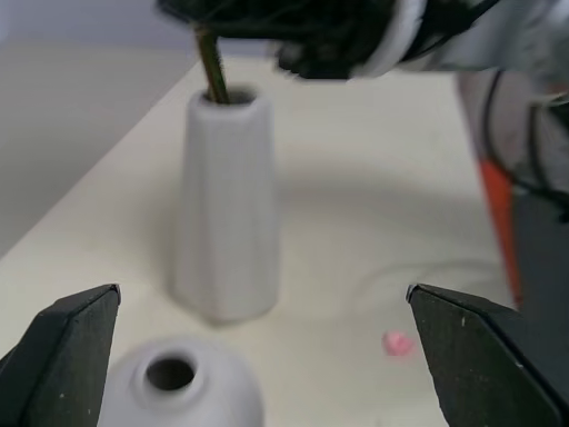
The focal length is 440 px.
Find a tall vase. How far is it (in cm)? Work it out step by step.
Pixel: (227, 277)
Endpoints: (225, 322), (231, 91)
Apparent size = √((231 - 225)² + (322 - 91)²) = 231 px
Physical size ≈ 14.0 cm
Distance = focal length × physical size / apparent size = 440 × 14.0 / 231 = 26.7 cm
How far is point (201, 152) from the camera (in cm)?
23.0
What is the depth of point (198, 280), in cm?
27.6
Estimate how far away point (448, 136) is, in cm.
50.4
